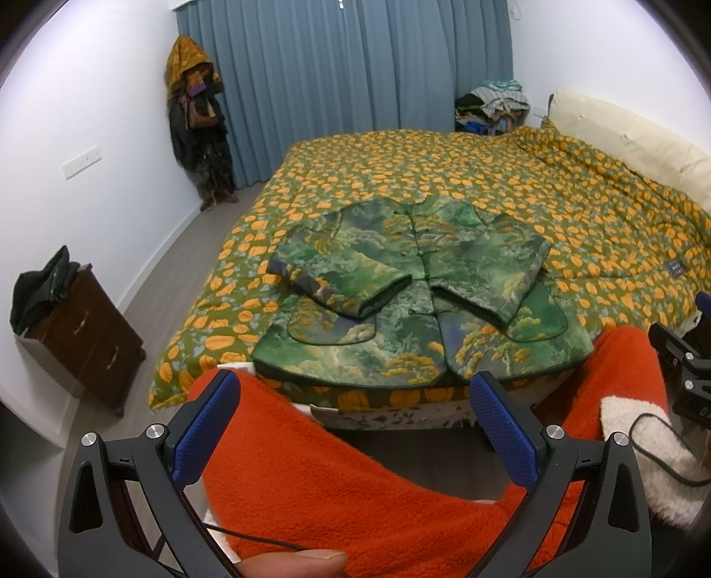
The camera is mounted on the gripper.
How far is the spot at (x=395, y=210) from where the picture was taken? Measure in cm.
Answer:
71.8 cm
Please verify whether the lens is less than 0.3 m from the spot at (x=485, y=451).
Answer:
No
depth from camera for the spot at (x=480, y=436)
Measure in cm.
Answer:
71.5 cm
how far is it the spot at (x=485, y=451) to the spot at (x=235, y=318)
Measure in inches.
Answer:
31.1 in
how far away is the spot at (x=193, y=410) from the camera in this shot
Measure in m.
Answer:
0.080 m
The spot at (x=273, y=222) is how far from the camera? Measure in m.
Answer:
0.817 m
